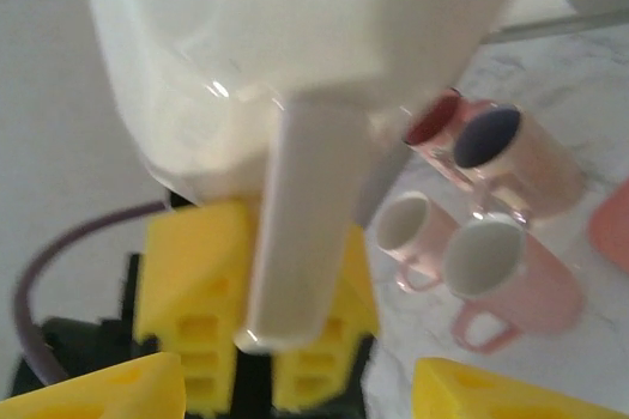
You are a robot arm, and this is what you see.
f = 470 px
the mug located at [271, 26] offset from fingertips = 0.004 m to the left, 0.065 m up and 0.005 m forward
